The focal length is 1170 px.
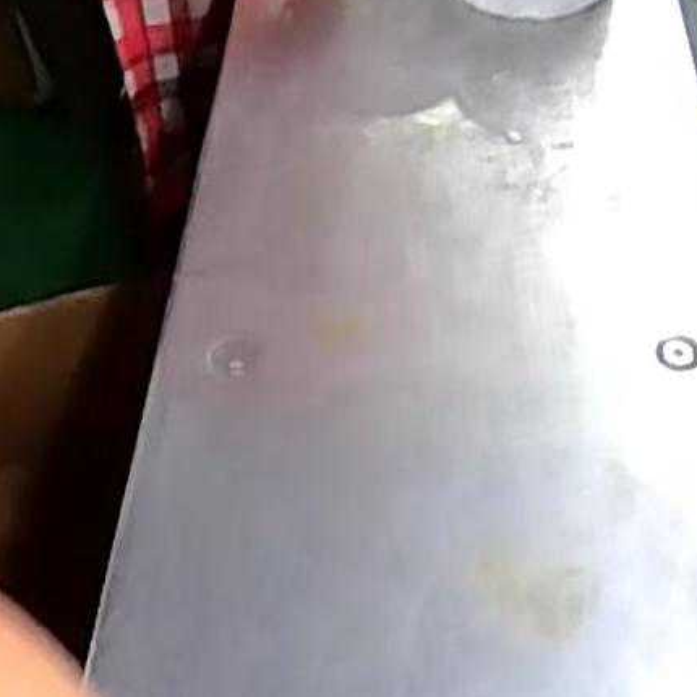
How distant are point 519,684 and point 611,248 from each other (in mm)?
196

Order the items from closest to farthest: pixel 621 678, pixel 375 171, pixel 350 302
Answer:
1. pixel 621 678
2. pixel 350 302
3. pixel 375 171

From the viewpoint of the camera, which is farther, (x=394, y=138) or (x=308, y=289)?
(x=394, y=138)

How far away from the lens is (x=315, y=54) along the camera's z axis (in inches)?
24.04

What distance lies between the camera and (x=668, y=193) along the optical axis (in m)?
0.521

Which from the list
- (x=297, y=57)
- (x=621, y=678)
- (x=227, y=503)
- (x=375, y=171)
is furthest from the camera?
(x=297, y=57)

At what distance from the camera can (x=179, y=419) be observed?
17.90 inches

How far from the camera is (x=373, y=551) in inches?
16.01

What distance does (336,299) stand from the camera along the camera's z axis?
1.608 feet

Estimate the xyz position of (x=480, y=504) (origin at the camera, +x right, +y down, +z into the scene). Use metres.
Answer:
(0.046, 0.055, 0.413)

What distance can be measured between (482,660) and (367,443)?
94 mm

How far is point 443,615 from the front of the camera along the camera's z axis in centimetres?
38.9

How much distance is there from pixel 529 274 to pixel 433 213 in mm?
59

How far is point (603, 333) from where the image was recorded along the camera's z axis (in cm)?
45.6

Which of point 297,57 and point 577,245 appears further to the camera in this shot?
point 297,57

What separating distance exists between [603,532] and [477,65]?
0.273 meters

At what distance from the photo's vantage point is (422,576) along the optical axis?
399 millimetres

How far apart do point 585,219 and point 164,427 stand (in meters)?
0.198

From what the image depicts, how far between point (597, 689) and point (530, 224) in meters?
0.208

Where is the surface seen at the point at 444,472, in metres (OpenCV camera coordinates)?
(0.035, 0.045, 0.424)

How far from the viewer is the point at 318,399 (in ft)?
1.492

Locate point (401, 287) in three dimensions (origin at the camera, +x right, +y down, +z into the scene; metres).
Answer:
(0.022, -0.025, 0.484)
